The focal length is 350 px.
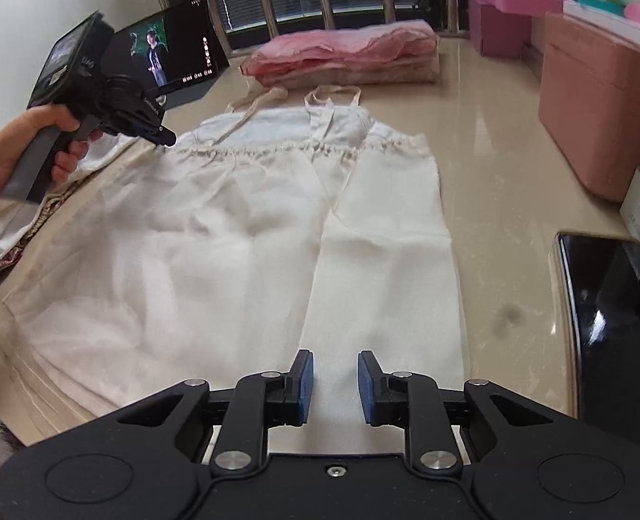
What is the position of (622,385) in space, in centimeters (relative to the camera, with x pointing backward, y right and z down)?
(-11.8, 15.2, 6.2)

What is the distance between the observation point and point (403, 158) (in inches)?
11.43

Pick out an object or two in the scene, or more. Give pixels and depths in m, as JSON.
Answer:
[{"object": "dress", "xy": [256, 249], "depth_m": 0.246}, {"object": "glossy beige table", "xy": [491, 164], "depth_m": 0.267}]

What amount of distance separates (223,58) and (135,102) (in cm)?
44.8

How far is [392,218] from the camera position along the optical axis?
241 millimetres

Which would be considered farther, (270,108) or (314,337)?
(270,108)

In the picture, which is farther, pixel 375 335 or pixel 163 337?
pixel 163 337

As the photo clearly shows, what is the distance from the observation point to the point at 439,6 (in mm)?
580

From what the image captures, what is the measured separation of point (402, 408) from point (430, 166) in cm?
23.4

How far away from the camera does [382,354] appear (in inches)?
6.84

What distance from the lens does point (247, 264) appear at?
0.238 meters

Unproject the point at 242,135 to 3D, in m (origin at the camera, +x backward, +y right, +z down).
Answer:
(-0.381, -0.091, -0.144)

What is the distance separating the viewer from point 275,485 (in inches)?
1.92

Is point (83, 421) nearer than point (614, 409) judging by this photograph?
No

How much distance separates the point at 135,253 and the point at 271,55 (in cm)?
32.7

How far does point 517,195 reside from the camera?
0.236 metres

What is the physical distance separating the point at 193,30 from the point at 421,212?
0.627 metres

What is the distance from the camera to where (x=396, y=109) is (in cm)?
36.2
